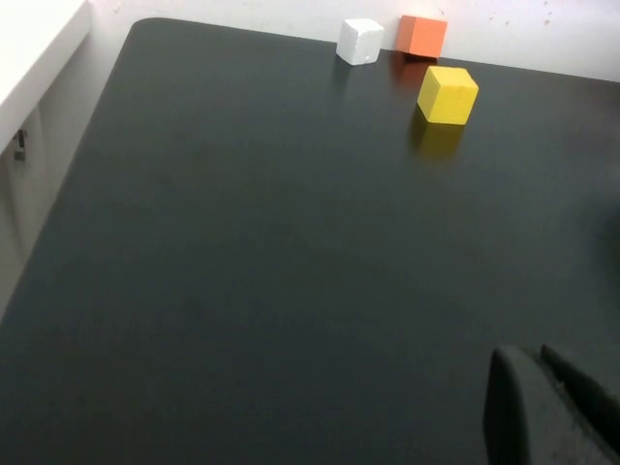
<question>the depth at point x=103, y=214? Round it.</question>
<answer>about 34 centimeters</answer>
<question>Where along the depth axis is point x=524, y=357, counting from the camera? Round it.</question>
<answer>about 10 centimeters</answer>
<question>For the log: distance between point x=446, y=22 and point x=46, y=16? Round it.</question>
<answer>about 38 centimeters</answer>
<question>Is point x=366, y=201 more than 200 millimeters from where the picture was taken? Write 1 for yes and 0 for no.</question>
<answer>1</answer>
